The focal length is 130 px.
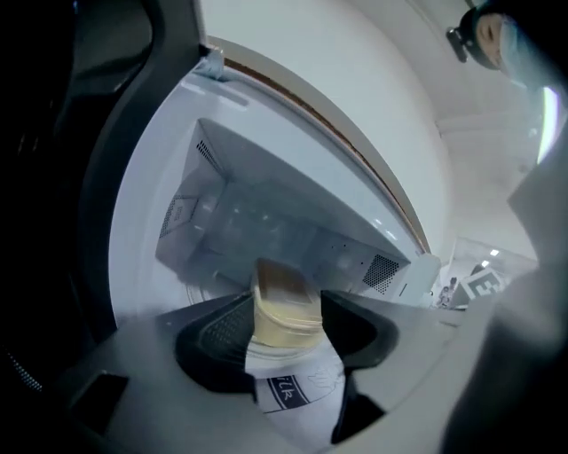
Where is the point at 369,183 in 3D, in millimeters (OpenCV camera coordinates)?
(64, -32, 89)

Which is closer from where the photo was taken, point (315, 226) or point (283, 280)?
point (283, 280)

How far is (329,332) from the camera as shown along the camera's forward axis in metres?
0.077

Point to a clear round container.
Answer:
(284, 306)

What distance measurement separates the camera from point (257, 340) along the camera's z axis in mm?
126

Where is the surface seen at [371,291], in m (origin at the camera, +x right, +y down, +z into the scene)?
(0.147, 0.112, 0.193)

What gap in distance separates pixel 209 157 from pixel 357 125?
2.018 feet

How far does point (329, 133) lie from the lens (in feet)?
0.222

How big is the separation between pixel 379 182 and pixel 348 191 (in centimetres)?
3.2

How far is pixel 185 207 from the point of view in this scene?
17.7 centimetres

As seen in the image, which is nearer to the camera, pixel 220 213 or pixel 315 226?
pixel 220 213

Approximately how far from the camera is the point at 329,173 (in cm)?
7.7

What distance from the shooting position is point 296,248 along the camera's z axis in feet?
1.233

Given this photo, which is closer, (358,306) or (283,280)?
(358,306)

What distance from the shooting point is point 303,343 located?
0.129 m

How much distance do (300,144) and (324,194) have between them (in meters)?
0.038

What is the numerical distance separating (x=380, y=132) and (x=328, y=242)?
2.073ft

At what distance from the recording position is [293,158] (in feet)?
0.225
